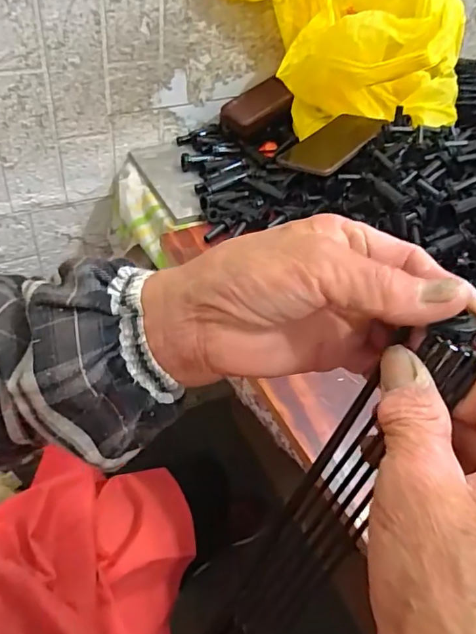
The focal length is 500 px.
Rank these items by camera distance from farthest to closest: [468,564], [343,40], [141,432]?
[343,40] > [141,432] > [468,564]

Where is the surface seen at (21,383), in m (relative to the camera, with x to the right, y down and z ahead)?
(-0.098, 0.030, 0.226)

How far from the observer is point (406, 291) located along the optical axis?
0.200 metres

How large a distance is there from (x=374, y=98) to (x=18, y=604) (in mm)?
727

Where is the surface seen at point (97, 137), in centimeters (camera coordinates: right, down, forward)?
(-20.5, -26.2, 70.7)

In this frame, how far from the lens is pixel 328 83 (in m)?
0.705

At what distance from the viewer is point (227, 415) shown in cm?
130.5

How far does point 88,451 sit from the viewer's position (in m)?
0.255

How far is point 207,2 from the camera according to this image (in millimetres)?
642

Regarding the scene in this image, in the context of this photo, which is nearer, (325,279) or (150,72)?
(325,279)

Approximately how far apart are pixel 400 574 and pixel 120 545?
451 millimetres

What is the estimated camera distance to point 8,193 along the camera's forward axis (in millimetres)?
701

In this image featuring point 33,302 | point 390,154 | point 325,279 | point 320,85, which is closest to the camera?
point 325,279

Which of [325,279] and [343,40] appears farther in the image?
[343,40]

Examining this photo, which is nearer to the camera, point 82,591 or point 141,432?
point 141,432

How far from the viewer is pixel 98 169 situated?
74.3cm

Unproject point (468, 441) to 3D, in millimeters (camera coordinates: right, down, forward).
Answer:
(92, 49, 209)

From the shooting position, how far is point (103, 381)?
0.231 metres

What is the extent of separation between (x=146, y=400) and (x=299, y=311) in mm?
89

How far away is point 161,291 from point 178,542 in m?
0.413

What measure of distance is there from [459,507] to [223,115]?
0.687 metres

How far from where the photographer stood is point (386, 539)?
168 millimetres

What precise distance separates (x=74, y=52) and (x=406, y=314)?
601 mm
